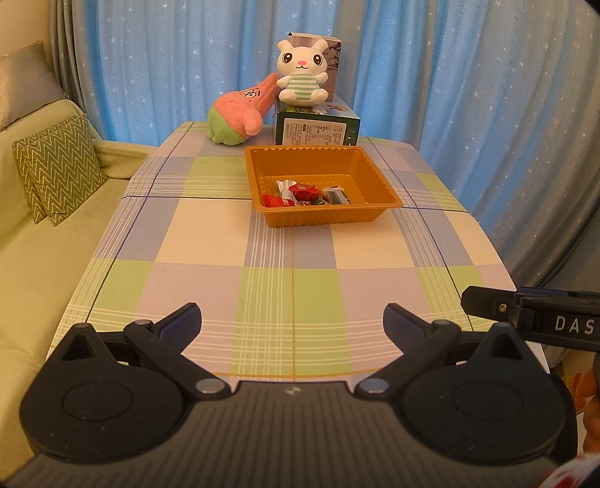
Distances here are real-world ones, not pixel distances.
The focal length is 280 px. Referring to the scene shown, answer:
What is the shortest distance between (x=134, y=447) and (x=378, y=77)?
3.516 ft

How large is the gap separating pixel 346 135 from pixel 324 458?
697 mm

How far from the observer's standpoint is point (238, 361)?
0.316m

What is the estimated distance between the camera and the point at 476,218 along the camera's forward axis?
1.095 metres

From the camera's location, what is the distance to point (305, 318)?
1.225 ft

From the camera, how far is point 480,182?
96.2 centimetres

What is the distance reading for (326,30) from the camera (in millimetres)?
752

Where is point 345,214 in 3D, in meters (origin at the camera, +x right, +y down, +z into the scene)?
(0.093, -0.043, 0.497)

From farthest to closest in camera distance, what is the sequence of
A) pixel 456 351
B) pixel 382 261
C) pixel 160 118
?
pixel 160 118, pixel 382 261, pixel 456 351

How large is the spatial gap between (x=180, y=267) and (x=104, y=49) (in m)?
1.250

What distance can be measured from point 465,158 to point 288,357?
96.7 centimetres

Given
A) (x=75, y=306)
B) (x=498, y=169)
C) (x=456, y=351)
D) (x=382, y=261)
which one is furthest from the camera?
(x=498, y=169)

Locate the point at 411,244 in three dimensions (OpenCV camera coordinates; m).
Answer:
(0.227, 0.013, 0.506)

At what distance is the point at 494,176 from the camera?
3.058ft

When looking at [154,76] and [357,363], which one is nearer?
[357,363]

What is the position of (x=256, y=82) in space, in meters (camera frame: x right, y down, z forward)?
(-0.137, -0.581, 0.929)

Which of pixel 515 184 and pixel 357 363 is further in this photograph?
pixel 515 184

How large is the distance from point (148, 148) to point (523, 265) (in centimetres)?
182.7

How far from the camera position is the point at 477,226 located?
0.574 metres

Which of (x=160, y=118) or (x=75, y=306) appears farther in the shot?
(x=160, y=118)

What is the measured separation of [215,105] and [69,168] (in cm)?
78.5

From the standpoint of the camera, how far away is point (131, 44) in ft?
2.825

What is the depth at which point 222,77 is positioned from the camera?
2.930ft
